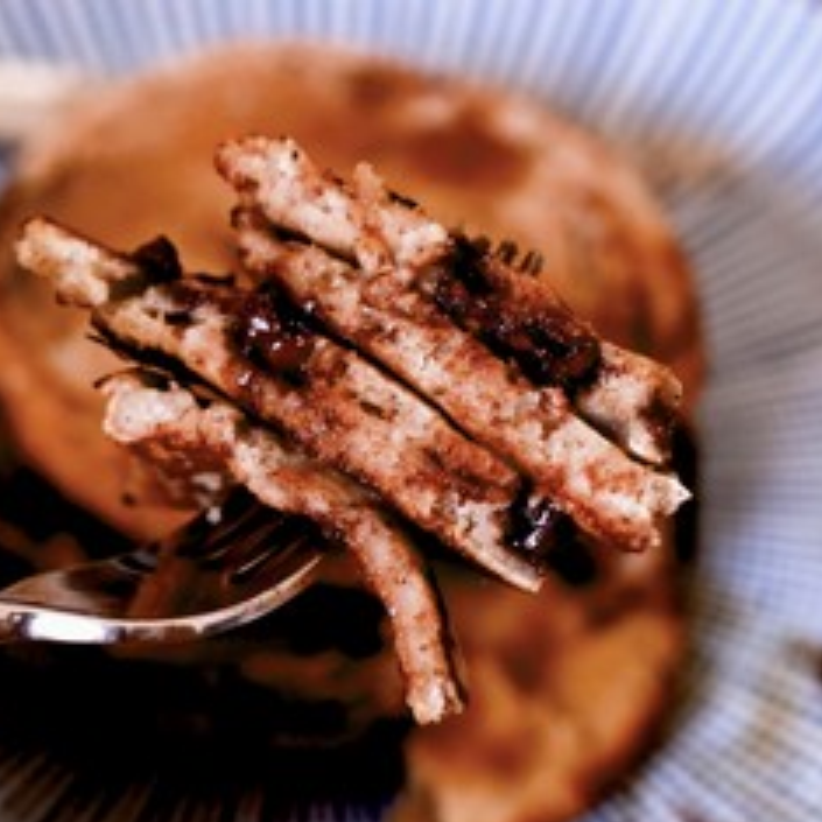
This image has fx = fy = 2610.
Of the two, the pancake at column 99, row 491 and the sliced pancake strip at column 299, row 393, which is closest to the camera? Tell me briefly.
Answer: I'd say the sliced pancake strip.
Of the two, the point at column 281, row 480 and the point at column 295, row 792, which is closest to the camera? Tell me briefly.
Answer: I'd say the point at column 281, row 480.
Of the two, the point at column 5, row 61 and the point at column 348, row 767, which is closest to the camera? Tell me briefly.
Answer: I'd say the point at column 348, row 767.
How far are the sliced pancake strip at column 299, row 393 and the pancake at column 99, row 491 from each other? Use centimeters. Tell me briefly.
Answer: About 6.2 centimetres, straight-line.
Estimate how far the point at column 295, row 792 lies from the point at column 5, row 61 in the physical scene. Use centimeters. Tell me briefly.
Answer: It's about 13.6 centimetres.
